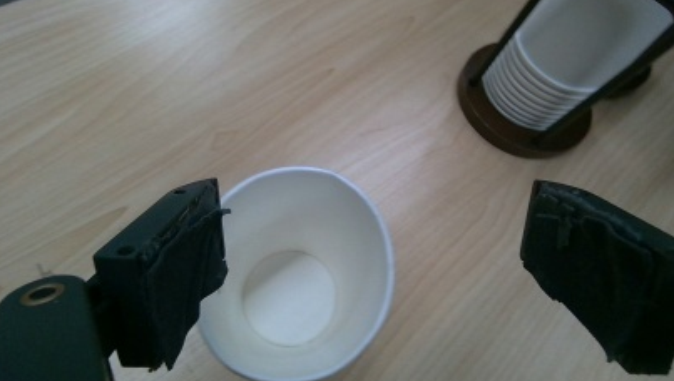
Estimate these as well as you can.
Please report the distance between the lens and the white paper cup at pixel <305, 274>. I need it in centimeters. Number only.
21.3
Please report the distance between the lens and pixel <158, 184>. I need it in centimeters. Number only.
22.5
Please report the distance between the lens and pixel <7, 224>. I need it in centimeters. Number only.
20.2
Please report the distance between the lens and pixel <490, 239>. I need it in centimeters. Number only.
24.0
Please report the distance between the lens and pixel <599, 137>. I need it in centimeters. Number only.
29.1
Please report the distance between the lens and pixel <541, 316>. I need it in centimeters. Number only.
22.3
